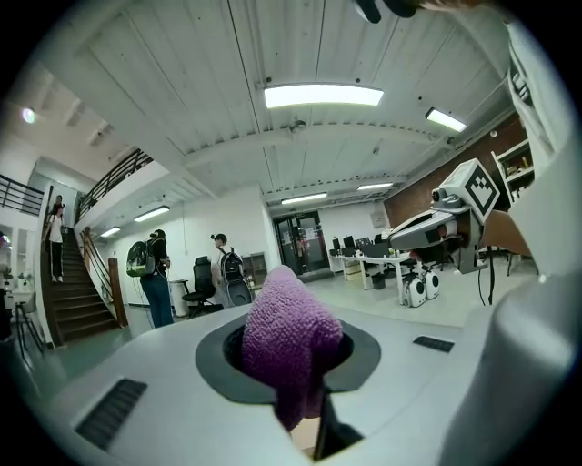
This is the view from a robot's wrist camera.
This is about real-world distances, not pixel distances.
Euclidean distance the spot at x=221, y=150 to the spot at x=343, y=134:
1.8 metres
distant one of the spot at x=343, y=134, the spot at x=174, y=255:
the spot at x=174, y=255
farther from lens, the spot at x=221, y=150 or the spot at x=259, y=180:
the spot at x=259, y=180
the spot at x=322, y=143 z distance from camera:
2.1 metres
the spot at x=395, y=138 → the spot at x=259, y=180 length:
2.8 metres
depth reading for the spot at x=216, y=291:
2.5 metres
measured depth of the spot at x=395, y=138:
1.7 metres
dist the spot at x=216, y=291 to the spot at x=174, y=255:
1.4 metres
